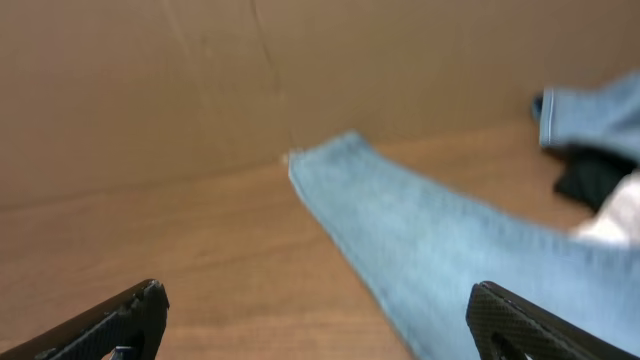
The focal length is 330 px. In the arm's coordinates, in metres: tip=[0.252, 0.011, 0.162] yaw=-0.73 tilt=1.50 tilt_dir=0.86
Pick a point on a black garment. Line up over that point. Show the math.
Black garment: at (596, 169)
Spot straight below the gripper: below the picture
Offset right in the picture ≈ 0.289 m
Offset up in the picture ≈ 0.264 m
Picture right, in the arm's axes = (cos(yaw), sin(yaw)) = (cos(-0.73), sin(-0.73)) = (0.745, -0.667)
Picture up, in the arm's axes = (-sin(yaw), cos(yaw)) = (0.667, 0.745)
Move = offset right · picture right + offset up · picture up = 0.289 · (0.745, -0.667) + 0.264 · (0.667, 0.745) = (0.391, 0.004) m
Goal = tip + move = (0.252, 0.011) + (0.391, 0.004) = (0.643, 0.015) m
Length of the move = √(0.391² + 0.004²) = 0.391 m
Lined up before moving (within 0.02 m)? 0.391 ≥ 0.02, so no
